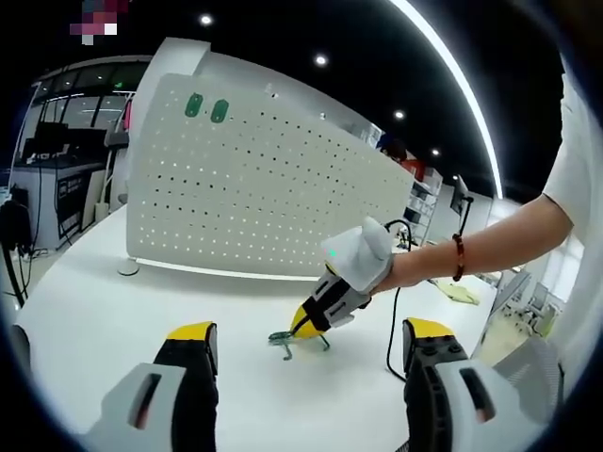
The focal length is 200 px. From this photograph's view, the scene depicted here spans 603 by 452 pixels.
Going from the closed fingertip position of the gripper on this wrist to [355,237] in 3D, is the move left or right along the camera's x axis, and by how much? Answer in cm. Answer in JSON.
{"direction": "right", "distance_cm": 5.6}

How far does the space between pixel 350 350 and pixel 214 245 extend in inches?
12.51

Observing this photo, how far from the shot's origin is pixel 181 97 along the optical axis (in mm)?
237

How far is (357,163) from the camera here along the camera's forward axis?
1.466ft

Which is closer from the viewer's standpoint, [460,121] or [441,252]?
[441,252]

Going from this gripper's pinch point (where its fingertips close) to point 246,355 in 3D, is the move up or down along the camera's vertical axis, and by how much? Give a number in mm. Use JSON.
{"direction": "down", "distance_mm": 115}

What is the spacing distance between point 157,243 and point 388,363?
0.470 m

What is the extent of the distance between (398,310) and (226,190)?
1.627 feet

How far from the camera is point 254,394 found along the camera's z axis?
0.163 m

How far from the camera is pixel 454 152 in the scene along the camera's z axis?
3.162m

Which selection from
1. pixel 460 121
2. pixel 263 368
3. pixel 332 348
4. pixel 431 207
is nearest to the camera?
pixel 263 368

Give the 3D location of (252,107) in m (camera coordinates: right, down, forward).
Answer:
(-0.098, -0.224, 0.304)

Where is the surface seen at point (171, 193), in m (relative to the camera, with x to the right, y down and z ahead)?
(-0.241, -0.067, 0.293)

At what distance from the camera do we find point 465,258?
20.8 cm

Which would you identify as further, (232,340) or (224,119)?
(224,119)

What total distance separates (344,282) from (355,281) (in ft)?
0.175

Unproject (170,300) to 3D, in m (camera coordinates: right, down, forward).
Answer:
(-0.221, 0.114, 0.253)

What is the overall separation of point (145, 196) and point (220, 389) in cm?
32.9

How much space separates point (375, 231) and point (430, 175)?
17.294 ft

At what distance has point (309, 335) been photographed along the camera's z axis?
0.848 feet

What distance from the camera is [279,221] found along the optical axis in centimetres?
41.0

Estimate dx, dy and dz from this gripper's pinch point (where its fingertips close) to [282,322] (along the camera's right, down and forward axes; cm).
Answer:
(-3.9, 10.6, 18.8)

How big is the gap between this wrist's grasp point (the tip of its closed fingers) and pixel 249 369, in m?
0.159

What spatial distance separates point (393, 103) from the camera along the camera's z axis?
258.7 centimetres

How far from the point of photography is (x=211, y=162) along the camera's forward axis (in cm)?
31.0

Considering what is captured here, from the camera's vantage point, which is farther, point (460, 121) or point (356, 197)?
point (460, 121)

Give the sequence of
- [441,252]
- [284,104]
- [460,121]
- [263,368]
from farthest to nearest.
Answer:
[460,121] → [284,104] → [441,252] → [263,368]
